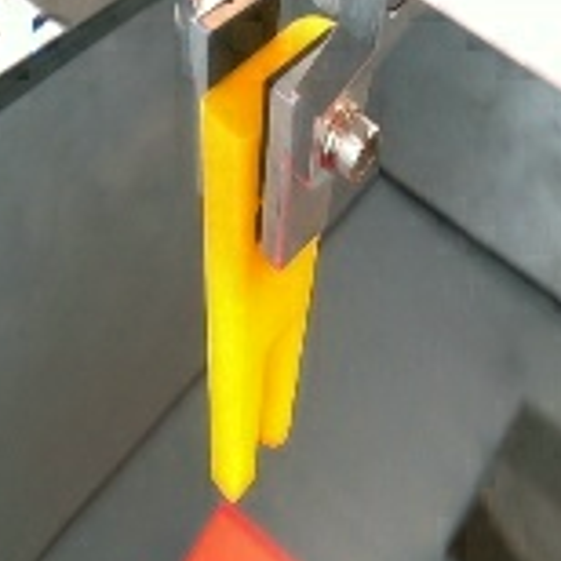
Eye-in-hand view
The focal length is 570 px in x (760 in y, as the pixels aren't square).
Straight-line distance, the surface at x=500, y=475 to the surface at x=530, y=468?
21 mm

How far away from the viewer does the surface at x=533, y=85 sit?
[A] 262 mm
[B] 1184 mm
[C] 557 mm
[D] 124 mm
C

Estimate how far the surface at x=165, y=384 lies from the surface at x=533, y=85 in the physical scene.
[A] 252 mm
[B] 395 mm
B

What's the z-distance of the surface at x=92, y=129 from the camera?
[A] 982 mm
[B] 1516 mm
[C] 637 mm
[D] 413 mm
D

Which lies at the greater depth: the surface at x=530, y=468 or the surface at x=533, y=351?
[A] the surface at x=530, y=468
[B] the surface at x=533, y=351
B

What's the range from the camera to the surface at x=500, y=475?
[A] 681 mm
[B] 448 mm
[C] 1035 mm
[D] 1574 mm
B

